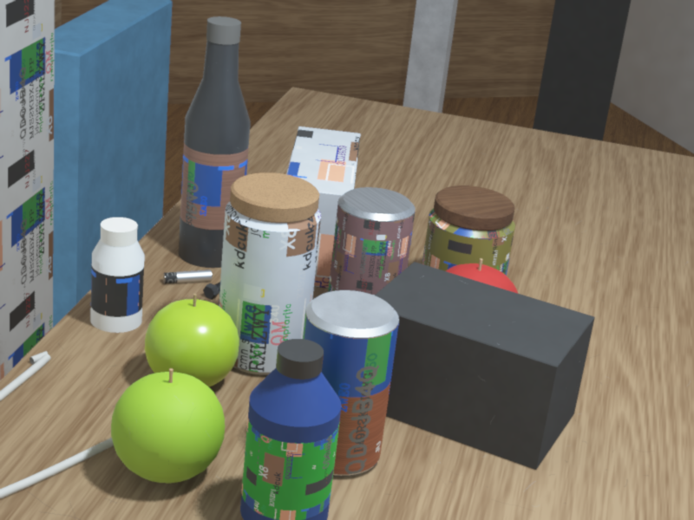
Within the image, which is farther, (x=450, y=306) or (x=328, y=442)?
(x=450, y=306)

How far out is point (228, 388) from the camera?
1005mm

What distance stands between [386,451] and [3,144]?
0.951 m

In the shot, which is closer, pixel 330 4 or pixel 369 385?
pixel 369 385

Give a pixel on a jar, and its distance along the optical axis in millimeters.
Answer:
(268, 263), 980 millimeters

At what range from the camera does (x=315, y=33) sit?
4.264 metres

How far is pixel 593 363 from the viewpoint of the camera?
43.53 inches

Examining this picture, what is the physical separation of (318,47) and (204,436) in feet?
11.606

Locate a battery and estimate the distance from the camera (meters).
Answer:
(187, 276), 1.158 meters

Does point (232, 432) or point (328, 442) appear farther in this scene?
point (232, 432)

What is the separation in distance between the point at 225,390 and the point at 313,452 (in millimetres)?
201

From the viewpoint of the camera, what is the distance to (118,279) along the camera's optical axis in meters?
1.046

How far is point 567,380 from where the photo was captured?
3.145 ft

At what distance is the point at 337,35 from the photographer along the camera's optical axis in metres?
4.298

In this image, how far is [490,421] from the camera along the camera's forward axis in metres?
0.949

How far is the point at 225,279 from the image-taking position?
3.303 ft

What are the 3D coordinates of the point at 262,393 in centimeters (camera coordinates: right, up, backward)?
(-5.5, -8.7, -81.8)

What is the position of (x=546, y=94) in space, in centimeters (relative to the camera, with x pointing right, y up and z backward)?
(55.2, 45.8, -349.7)

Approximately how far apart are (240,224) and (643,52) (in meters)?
3.789
